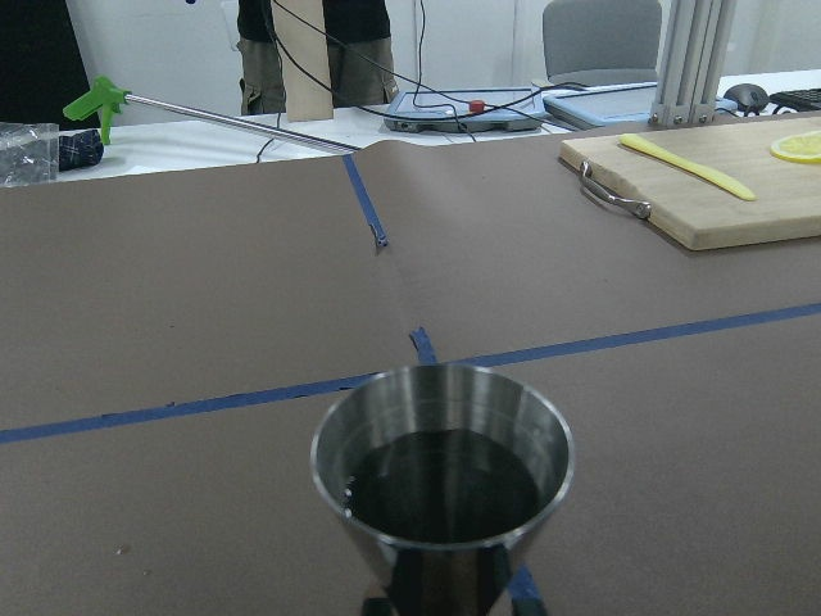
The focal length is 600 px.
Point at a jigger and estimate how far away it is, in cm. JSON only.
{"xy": [441, 469], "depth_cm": 17.0}
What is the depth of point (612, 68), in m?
2.199
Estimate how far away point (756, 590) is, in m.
0.207
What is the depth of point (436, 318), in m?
0.365
